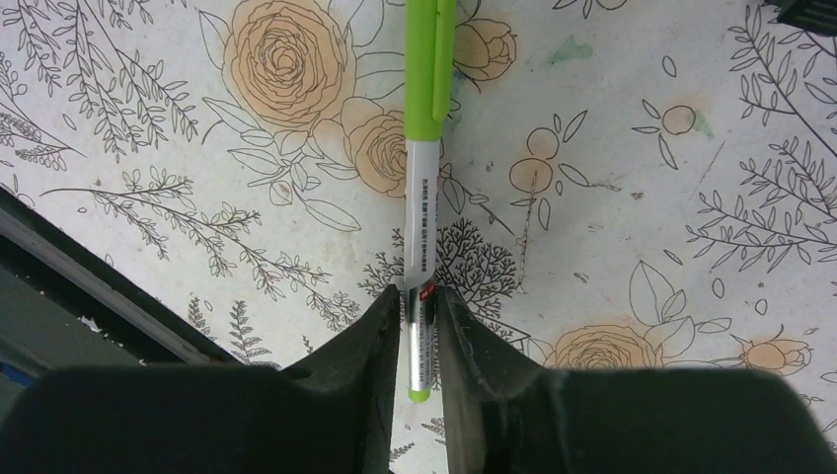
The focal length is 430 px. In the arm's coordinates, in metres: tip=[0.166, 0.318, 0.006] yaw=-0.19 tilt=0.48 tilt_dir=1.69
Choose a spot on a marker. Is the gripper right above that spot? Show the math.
Marker: at (431, 44)
Going straight down, the gripper lands at: (420, 294)
Offset right in the picture: about 0.006 m
Offset up in the picture: about 0.080 m
Picture right, in the arm's axes = (cos(yaw), sin(yaw)) = (cos(-0.19), sin(-0.19)) = (0.982, -0.189)
Picture up, in the arm's axes = (-sin(yaw), cos(yaw)) = (0.189, 0.982)
Move = offset right * picture right + offset up * picture up = 0.006 * (0.982, -0.189) + 0.080 * (0.189, 0.982) = (0.021, 0.077) m
New position = tip + move = (0.166, 0.318) + (0.021, 0.077) = (0.187, 0.395) m
Distance to move = sqrt(0.021^2 + 0.077^2) = 0.080 m
Lined up (within 0.02 m)? 0.080 >= 0.02, so no
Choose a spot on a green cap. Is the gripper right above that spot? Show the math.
Green cap: at (425, 113)
Going straight down, the gripper lands at: (420, 294)
Offset right in the picture: about 0.004 m
Offset up in the picture: about 0.063 m
Picture right, in the arm's axes = (cos(yaw), sin(yaw)) = (cos(-0.19), sin(-0.19)) = (0.982, -0.189)
Picture up, in the arm's axes = (-sin(yaw), cos(yaw)) = (0.189, 0.982)
Move = offset right * picture right + offset up * picture up = 0.004 * (0.982, -0.189) + 0.063 * (0.189, 0.982) = (0.016, 0.061) m
New position = tip + move = (0.166, 0.318) + (0.016, 0.061) = (0.182, 0.379) m
Distance to move = sqrt(0.016^2 + 0.061^2) = 0.063 m
Lined up (within 0.02 m)? 0.063 >= 0.02, so no
